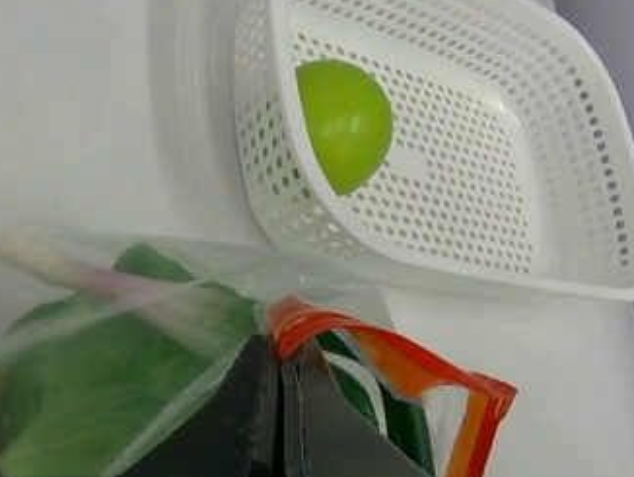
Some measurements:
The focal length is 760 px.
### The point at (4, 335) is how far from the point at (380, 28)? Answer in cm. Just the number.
37.3

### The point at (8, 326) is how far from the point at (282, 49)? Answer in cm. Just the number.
19.4

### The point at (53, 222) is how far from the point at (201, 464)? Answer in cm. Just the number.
31.7

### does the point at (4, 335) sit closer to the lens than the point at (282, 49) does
Yep.

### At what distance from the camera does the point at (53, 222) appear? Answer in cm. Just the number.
37.5

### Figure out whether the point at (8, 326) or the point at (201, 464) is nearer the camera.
point at (201, 464)

